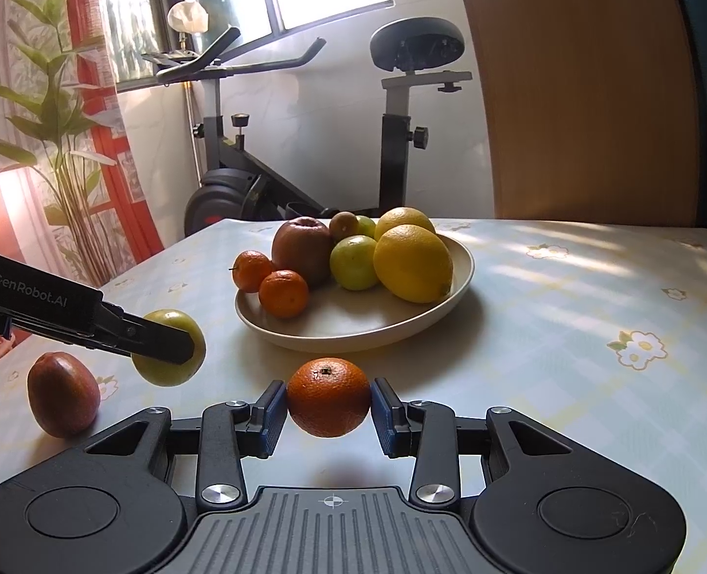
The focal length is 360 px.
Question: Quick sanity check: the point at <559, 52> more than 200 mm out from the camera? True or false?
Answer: true

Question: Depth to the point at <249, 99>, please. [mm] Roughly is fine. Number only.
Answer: 1200

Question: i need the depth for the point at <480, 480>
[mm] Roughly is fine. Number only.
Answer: 126

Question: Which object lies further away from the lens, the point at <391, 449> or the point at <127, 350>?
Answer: point at <127, 350>

